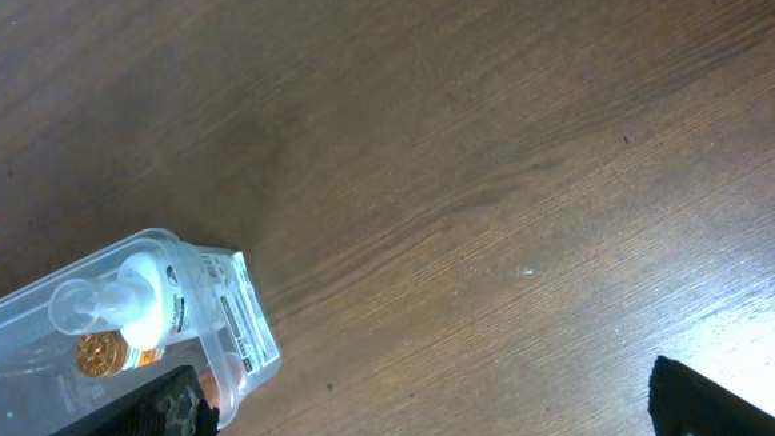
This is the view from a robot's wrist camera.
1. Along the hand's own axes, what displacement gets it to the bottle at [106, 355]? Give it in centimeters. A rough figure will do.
The gripper should go 22 centimeters to the left, 14 centimeters down and 18 centimeters forward.
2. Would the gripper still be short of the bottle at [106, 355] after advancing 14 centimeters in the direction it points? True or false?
True
